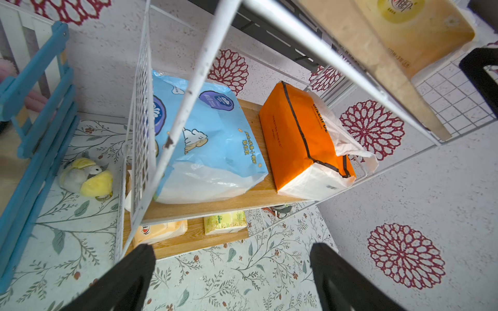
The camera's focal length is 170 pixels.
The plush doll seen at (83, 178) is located 33.8 cm from the end effector's fingertips.
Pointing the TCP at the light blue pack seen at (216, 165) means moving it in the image up.
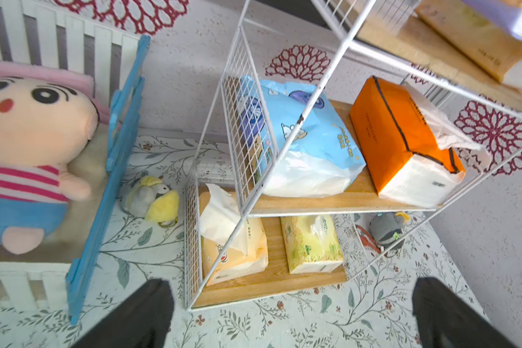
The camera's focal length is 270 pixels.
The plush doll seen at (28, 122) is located 33.5 cm from the end effector's fingertips.
